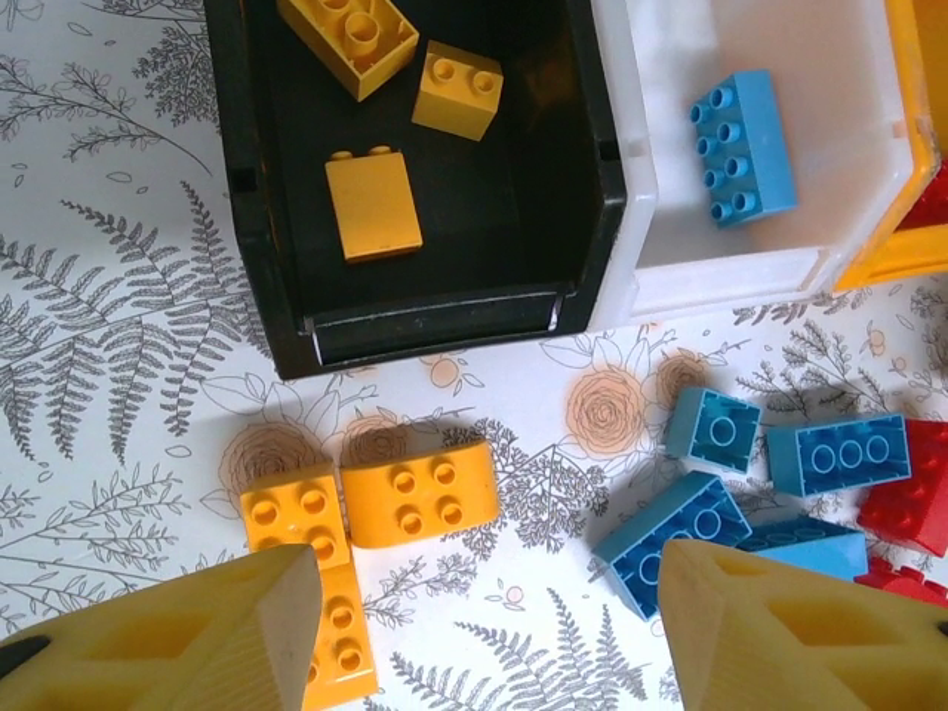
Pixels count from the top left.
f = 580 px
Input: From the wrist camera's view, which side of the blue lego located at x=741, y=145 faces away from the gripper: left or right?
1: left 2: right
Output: 2
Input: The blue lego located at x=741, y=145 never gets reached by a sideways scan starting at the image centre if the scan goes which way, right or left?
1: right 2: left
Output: 2
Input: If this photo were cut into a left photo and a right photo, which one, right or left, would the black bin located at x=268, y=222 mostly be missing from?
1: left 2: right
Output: 2
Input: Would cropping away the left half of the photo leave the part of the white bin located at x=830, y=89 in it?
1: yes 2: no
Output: 1
